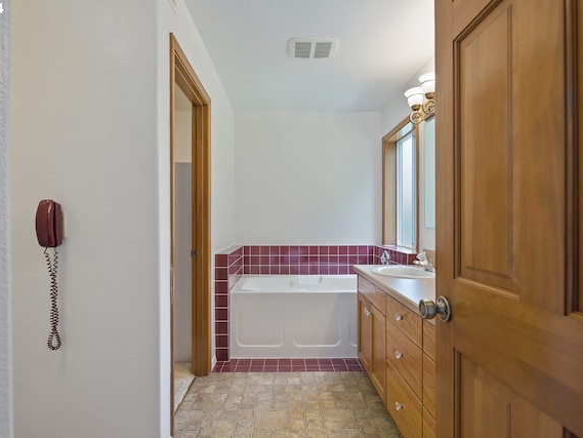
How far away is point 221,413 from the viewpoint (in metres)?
2.03

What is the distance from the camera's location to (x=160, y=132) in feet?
4.92

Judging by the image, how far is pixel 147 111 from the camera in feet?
4.79

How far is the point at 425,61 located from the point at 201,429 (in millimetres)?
3015

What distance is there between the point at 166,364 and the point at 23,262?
0.83m

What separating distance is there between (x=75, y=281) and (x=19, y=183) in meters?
0.53

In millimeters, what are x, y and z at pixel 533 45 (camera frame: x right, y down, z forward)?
(442, -317, 596)

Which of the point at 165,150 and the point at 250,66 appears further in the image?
the point at 250,66

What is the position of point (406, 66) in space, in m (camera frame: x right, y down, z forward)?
(0.94, -1.25, 2.64)

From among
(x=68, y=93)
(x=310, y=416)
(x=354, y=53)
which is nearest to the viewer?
(x=68, y=93)

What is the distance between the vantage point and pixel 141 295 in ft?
4.79

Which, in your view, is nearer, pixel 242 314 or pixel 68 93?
pixel 68 93

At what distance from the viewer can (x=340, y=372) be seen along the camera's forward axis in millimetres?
2611

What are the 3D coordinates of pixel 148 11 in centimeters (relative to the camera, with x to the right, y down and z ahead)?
(-65, -94, 145)

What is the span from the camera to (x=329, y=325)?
2.87 meters

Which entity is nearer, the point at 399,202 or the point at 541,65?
the point at 541,65

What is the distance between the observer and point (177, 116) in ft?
10.2

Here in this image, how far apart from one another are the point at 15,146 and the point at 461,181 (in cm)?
184

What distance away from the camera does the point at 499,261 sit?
0.70 meters

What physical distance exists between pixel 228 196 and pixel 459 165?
284 centimetres

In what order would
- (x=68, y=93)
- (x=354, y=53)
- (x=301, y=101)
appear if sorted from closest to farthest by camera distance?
1. (x=68, y=93)
2. (x=354, y=53)
3. (x=301, y=101)

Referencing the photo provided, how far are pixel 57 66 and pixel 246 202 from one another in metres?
2.40

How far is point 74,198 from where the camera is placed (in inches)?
57.5
